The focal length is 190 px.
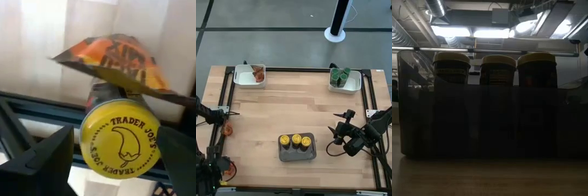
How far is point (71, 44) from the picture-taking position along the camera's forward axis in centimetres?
20.3

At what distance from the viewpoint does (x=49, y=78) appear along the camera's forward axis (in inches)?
8.65

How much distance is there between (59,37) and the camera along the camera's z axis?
201 millimetres

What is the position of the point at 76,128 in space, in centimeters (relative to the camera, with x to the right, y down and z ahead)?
(-2.5, 3.5, 22.1)

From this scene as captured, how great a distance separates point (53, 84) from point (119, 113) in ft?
0.452

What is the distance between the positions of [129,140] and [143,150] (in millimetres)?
11

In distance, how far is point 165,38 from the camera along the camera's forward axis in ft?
0.642

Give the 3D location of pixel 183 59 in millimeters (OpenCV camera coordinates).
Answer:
(91, -40, 202)

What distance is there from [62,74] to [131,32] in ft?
0.288

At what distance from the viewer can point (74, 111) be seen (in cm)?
21.9

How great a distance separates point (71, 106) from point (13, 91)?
0.074 metres

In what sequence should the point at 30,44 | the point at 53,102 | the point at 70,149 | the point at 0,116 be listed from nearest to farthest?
the point at 70,149 → the point at 0,116 → the point at 30,44 → the point at 53,102

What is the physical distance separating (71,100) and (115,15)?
0.348ft

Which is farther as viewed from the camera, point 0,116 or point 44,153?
point 0,116

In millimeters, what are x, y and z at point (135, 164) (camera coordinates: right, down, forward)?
(22, 39, 112)

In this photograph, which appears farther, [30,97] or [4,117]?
[30,97]

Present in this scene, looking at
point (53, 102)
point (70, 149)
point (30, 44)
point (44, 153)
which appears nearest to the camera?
point (44, 153)

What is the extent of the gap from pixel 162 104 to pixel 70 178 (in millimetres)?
168

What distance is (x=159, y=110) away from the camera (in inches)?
9.06

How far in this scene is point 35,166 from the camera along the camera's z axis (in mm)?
60

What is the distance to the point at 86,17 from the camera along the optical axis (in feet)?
0.629

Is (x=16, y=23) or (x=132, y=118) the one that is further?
(x=16, y=23)

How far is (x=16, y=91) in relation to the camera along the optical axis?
0.230 meters
